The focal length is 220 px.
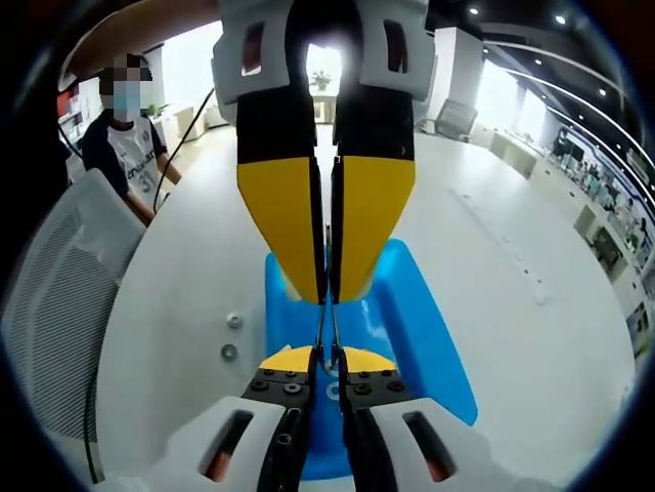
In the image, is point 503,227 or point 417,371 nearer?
point 417,371

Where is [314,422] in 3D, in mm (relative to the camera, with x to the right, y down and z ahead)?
(-11, 125, 121)

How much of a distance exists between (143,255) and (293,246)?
304 mm

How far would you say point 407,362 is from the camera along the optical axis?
156 millimetres

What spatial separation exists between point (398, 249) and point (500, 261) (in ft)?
0.662

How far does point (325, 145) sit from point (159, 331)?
528 millimetres

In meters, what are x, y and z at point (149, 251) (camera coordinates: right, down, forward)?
(-0.258, 0.002, 0.233)

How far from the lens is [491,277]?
0.227 m

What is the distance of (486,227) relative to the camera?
0.998 ft

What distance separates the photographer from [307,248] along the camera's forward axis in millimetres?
63

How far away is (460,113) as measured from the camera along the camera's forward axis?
1745mm

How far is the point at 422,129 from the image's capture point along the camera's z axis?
2.490 meters

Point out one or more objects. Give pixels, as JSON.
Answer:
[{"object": "tweezers", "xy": [335, 325]}]

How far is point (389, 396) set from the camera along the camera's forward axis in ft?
0.206

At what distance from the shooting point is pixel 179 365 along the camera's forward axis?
0.140 meters

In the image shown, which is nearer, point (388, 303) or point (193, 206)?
point (388, 303)

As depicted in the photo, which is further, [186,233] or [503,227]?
[503,227]

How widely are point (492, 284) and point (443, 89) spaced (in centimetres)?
390.0
